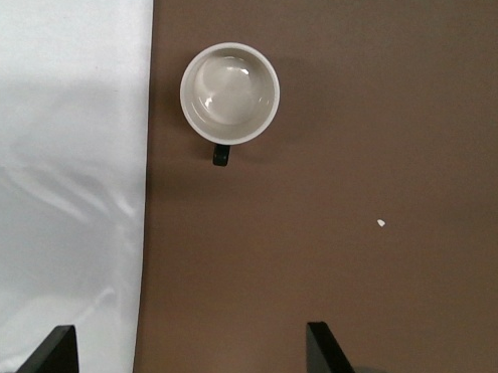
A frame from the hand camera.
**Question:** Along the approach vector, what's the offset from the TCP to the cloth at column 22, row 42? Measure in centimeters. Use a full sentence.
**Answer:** In the pointing direction, the distance still to close between the jaws and the cloth at column 22, row 42 is 30.6 cm.

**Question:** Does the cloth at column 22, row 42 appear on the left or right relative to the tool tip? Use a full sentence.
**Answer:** Relative to the end effector, the cloth at column 22, row 42 falls on the left.

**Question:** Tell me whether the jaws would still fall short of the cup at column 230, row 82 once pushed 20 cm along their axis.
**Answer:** yep

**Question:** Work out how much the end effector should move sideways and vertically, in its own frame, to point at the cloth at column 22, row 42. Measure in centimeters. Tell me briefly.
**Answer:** Go 21.1 cm to the left and 19.2 cm up.

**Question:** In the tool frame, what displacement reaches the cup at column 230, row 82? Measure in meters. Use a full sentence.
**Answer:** It's 0.028 m to the right, 0.146 m up and 0.304 m forward in the gripper's frame.

